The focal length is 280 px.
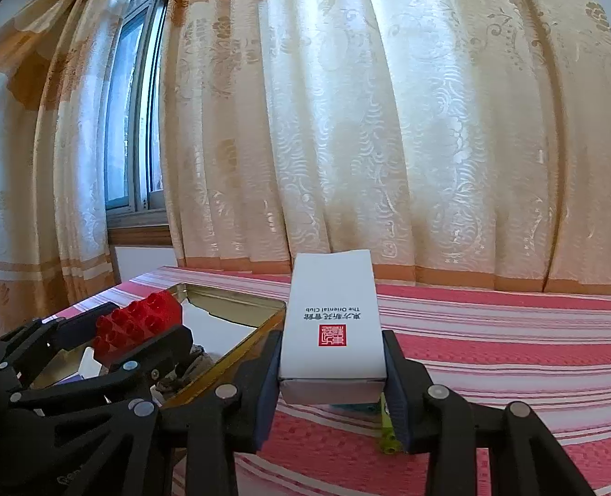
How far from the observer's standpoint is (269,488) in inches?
5.36

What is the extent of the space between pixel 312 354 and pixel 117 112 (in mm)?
1176

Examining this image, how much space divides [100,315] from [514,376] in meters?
0.367

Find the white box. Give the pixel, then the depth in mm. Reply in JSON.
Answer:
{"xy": [332, 315], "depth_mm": 116}

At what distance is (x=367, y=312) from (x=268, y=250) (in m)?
0.476

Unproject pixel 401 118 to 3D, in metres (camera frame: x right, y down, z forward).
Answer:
(0.159, -0.224, 0.428)

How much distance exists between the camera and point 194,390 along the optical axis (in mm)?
179

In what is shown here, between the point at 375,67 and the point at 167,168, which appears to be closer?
the point at 375,67

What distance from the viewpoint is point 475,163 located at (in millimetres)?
383

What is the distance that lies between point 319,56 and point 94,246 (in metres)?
0.919

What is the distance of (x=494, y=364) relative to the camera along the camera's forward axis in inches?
9.33

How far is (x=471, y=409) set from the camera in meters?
0.059

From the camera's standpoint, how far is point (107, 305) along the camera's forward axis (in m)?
0.161

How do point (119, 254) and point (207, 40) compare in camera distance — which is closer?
point (207, 40)

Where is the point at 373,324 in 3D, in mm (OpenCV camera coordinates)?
(28, 31, 110)

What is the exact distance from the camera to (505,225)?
1.318 feet

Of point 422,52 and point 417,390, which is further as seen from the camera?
point 422,52

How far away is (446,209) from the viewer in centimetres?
43.3

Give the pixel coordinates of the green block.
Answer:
[387, 430]
